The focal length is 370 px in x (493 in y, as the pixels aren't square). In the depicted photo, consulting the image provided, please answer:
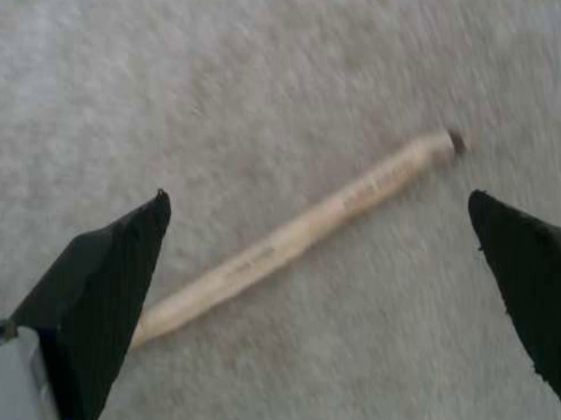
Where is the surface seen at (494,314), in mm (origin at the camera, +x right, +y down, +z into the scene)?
(115, 42, 192)

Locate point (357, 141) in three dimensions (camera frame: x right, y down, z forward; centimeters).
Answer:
(4.9, -3.2, 22.6)

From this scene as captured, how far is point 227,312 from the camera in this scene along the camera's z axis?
0.236 meters

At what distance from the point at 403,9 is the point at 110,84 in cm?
22.3

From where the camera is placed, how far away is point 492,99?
0.207 metres

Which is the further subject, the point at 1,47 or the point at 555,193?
the point at 1,47

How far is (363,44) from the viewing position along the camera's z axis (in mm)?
234

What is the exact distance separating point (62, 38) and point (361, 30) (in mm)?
251

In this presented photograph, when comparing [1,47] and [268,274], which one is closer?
[268,274]

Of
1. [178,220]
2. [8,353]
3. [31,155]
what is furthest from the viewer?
[31,155]

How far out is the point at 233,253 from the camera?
0.784ft

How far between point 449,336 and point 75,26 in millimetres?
334

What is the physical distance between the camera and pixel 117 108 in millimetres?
284

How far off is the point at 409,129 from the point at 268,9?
11.9 cm

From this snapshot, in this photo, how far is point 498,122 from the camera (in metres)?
0.204

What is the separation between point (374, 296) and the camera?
21.1 centimetres

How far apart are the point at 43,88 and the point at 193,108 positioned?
0.146 meters

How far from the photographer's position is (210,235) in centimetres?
24.6

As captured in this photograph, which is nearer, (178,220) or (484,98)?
(484,98)

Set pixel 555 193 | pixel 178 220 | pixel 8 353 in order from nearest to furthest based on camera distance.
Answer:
pixel 8 353 → pixel 555 193 → pixel 178 220

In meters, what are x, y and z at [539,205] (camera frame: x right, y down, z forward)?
(0.141, -0.002, 0.192)

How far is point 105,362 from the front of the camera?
8.6 cm

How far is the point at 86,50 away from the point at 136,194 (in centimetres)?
11.1
